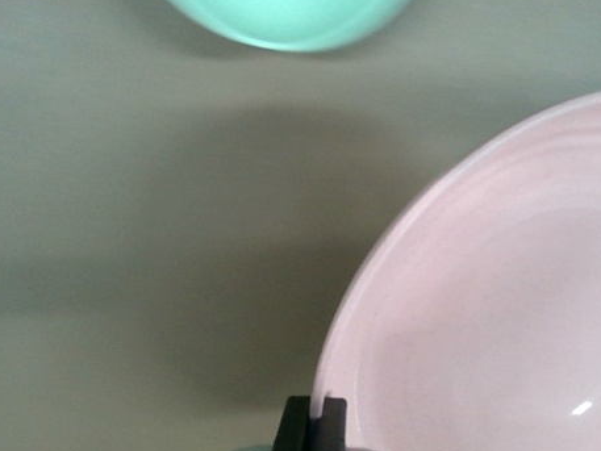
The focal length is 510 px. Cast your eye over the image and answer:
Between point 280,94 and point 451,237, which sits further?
point 280,94

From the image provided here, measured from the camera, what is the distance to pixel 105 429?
35.3 cm

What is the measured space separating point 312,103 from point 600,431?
227mm

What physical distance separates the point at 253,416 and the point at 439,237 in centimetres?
25.5

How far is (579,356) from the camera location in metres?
0.193

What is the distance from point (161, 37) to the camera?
28.9 cm

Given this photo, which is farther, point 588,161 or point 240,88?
point 240,88

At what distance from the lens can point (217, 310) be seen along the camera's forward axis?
0.338 m

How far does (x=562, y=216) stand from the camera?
6.76 inches

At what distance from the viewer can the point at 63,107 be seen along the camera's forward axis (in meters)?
0.293

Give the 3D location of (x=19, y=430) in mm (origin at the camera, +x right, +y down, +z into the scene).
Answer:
(-185, 136, 345)

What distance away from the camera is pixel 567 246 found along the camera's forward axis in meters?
0.177

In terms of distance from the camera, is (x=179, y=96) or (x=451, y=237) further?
(x=179, y=96)

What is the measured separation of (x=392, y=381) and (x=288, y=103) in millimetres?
186

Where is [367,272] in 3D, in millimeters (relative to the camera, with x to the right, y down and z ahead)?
(20, 14, 146)

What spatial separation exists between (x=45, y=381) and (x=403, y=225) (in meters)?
0.290

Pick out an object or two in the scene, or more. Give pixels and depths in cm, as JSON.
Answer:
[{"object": "pink plate", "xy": [554, 325], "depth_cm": 18.7}]

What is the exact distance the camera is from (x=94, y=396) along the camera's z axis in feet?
1.131
